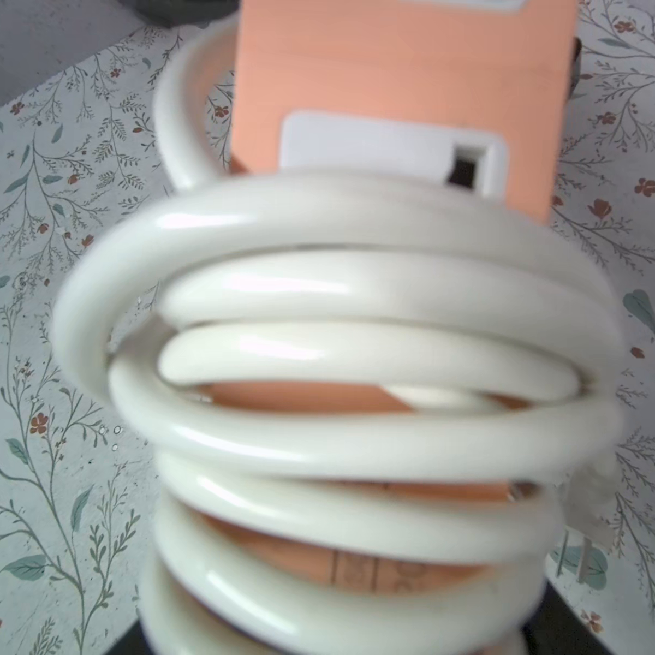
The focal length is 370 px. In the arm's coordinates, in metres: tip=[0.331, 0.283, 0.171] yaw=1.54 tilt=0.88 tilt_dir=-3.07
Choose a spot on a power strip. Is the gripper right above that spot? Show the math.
Power strip: at (398, 69)
Where the gripper would land: (388, 508)
Error right in the picture ≈ 0.013 m
Error up in the picture ≈ 0.066 m
Picture right, in the arm's axes = (cos(yaw), sin(yaw)) = (cos(1.54), sin(1.54)) = (0.031, 1.000)
Picture up, in the arm's axes = (-sin(yaw), cos(yaw)) = (-1.000, 0.031)
Move = error right × picture right + error up × picture up = 0.013 × (0.031, 1.000) + 0.066 × (-1.000, 0.031) = (-0.066, 0.015) m
Goal = tip + move = (0.331, 0.283) + (-0.066, 0.015) = (0.265, 0.298) m
Distance to move = √((-0.066)² + 0.015²) = 0.068 m
Lined up (within 0.02 m)? 0.068 ≥ 0.02, so no
